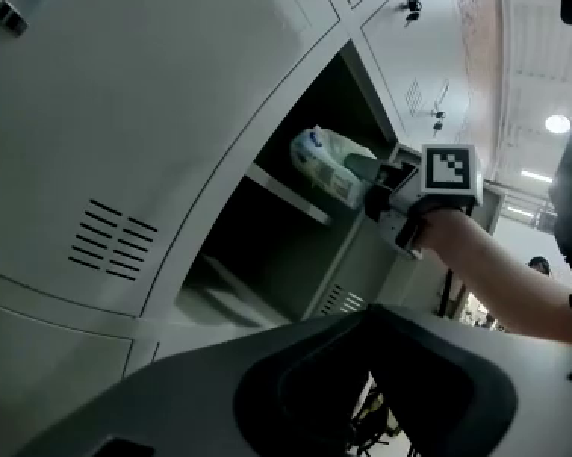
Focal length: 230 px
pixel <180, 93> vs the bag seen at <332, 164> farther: the bag seen at <332, 164>
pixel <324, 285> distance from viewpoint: 431 millimeters
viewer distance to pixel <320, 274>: 439 millimeters
